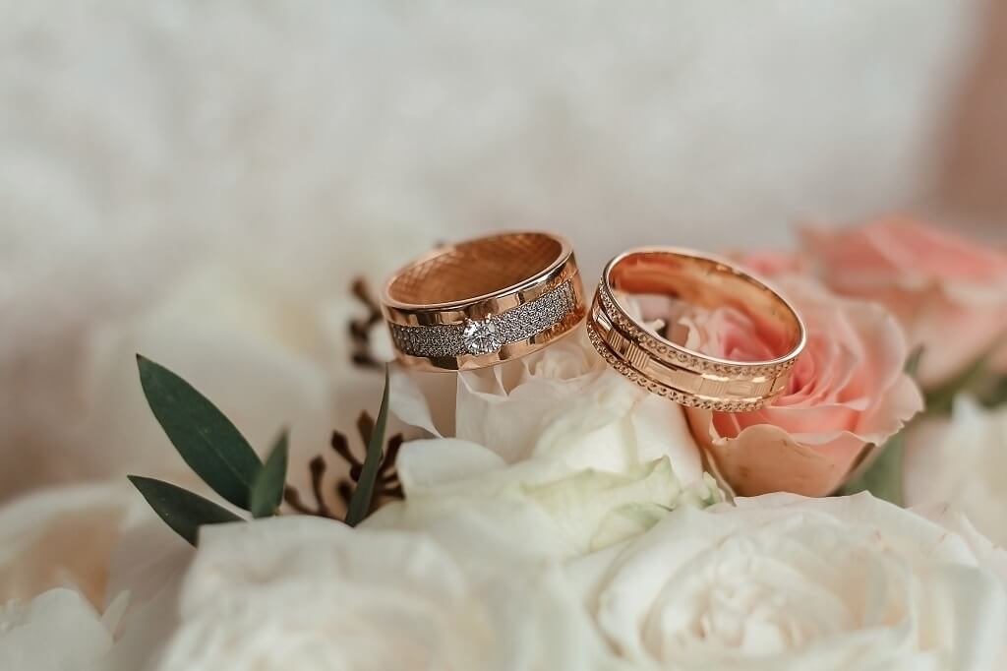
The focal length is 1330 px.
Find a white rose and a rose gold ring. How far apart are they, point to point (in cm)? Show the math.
White rose: pixel (375, 600), depth ≈ 10.5 cm
Rose gold ring: pixel (676, 358), depth ≈ 13.4 cm
Offset in the image plane ≈ 3.3 cm
Depth offset = 13.4 - 10.5 = 2.9 cm
Total distance = √(offset in the image plane² + depth offset²) = √(3.3² + 2.9²) = 4.4 cm
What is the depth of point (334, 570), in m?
0.105
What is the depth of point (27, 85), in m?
0.172
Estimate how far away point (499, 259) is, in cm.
17.4
